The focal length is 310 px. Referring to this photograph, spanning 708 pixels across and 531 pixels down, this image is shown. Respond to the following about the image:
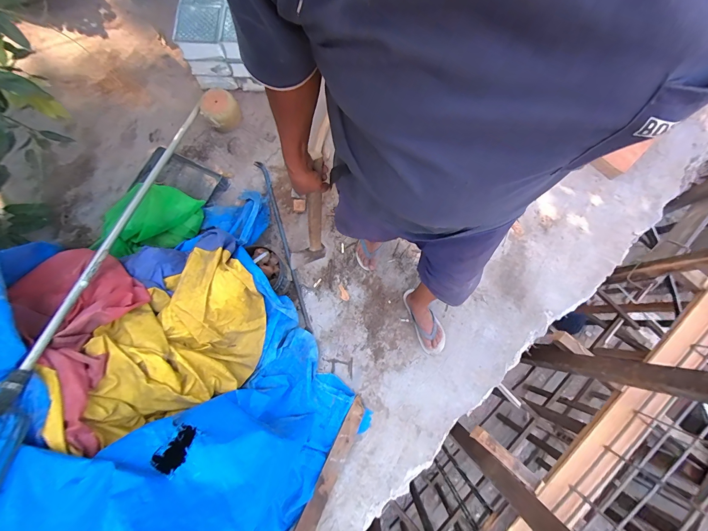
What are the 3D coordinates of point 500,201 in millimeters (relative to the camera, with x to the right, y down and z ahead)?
(164, -72, 343)

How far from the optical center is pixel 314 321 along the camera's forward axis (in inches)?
50.53

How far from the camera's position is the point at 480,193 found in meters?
0.329

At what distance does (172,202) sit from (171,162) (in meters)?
0.313

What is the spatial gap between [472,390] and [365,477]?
531 mm

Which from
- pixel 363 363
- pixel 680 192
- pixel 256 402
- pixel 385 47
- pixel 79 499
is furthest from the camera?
pixel 680 192

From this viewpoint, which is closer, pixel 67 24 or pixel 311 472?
pixel 311 472

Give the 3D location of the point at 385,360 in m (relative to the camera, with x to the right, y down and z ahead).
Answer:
(0.128, 0.389, 1.253)

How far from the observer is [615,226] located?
1.361 metres

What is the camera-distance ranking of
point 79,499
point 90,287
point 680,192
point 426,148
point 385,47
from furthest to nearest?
point 680,192 > point 90,287 > point 79,499 > point 426,148 > point 385,47

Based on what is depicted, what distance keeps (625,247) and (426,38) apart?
1.633 metres

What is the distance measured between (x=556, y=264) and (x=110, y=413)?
1.642 meters

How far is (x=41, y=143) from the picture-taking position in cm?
118.9

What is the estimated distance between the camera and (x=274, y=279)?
3.937ft

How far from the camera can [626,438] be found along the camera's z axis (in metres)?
1.106

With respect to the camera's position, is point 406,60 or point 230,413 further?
point 230,413

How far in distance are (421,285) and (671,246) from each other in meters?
1.188

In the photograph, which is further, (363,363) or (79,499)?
(363,363)

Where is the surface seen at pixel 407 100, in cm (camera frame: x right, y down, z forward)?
(4.2, -13.0, 24.1)

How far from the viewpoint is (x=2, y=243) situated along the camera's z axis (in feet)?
4.110

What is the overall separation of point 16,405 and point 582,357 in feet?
5.560

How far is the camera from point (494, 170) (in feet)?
0.972

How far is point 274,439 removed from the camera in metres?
0.872
